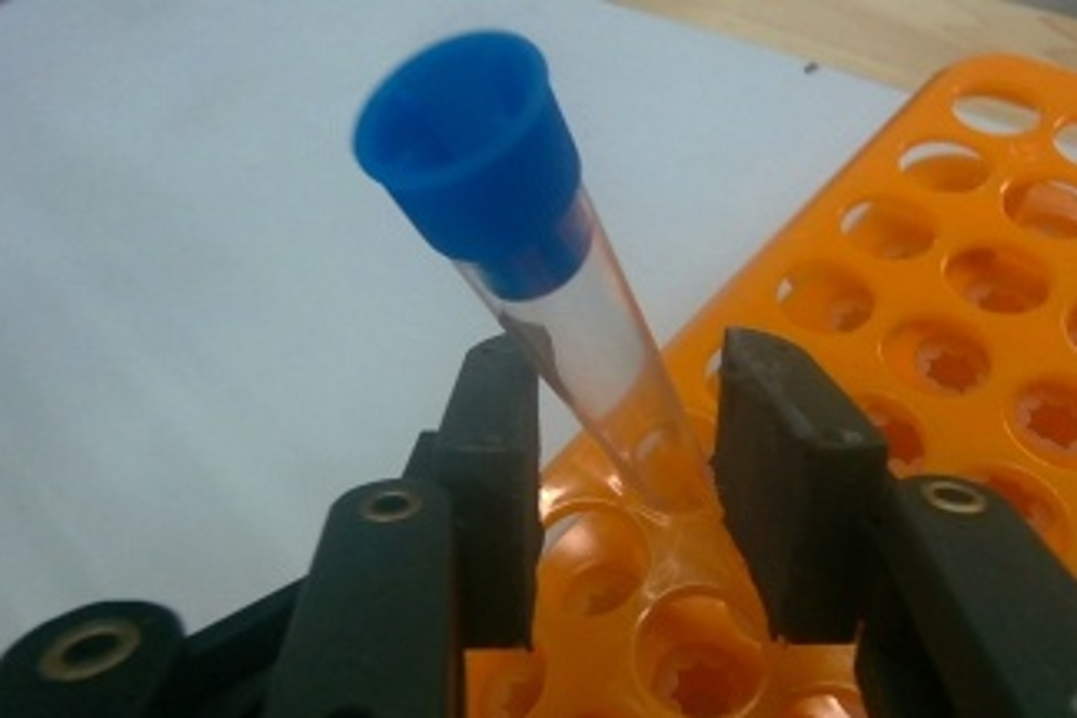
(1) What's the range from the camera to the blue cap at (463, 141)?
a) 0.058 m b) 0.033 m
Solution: a) 0.058 m
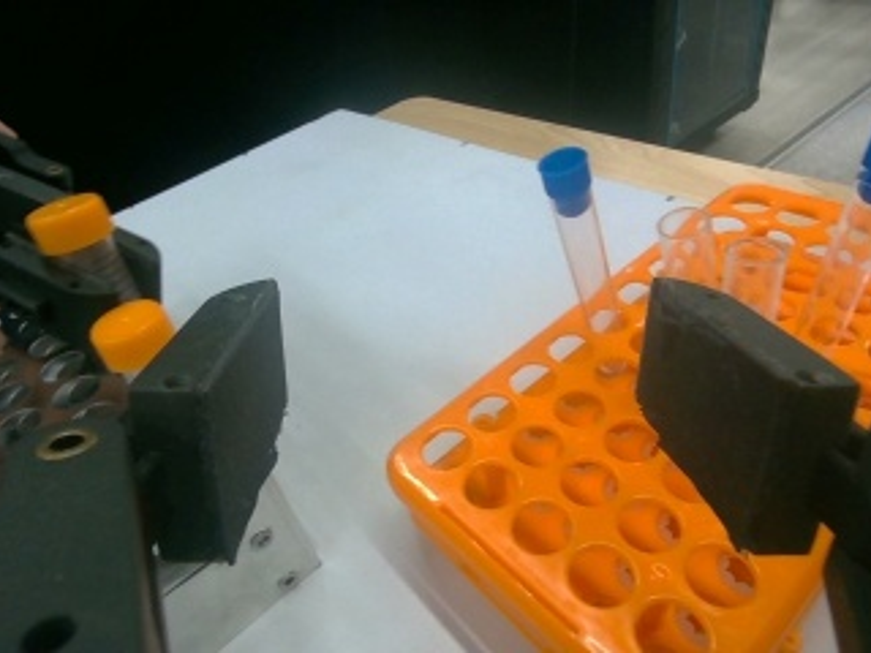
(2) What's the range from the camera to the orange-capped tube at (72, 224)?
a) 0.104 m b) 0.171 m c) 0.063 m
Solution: b) 0.171 m
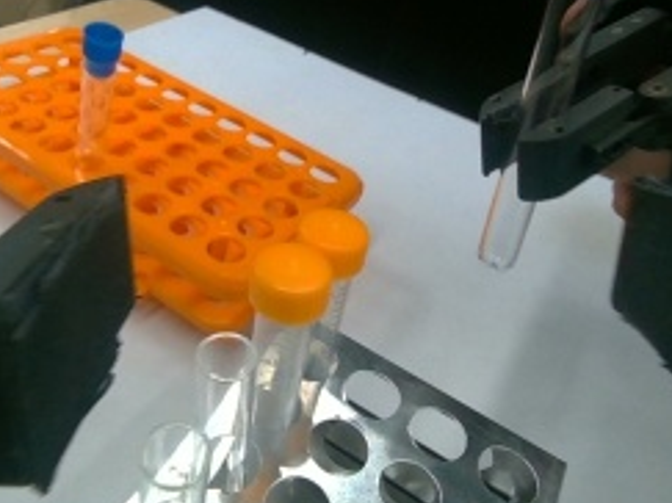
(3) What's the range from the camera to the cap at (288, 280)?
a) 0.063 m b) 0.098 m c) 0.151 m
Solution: c) 0.151 m
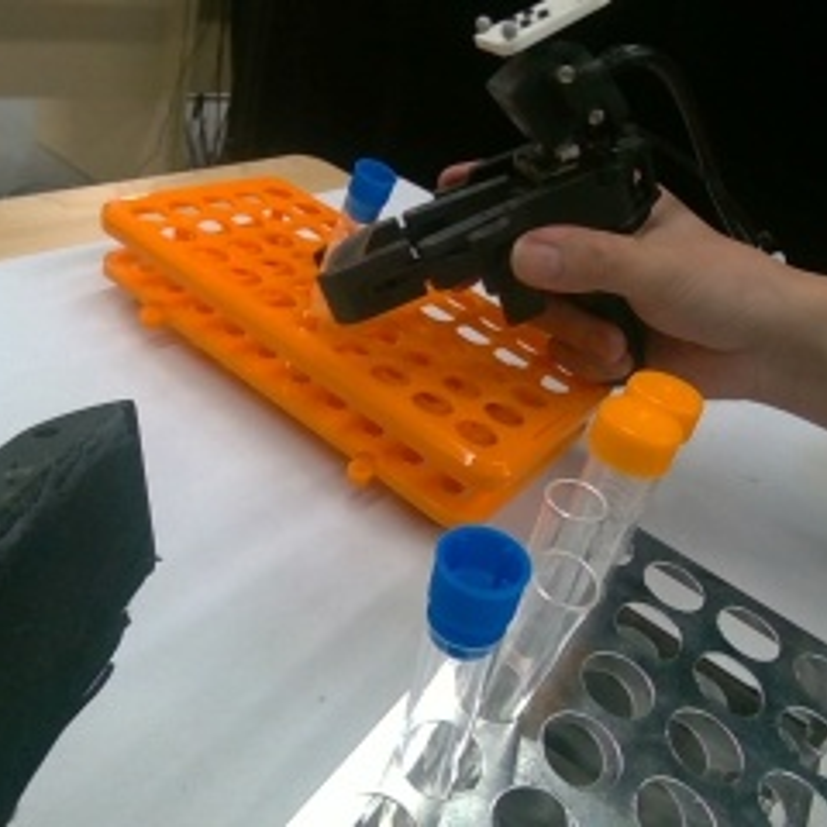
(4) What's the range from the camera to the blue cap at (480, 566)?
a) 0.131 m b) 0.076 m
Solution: a) 0.131 m
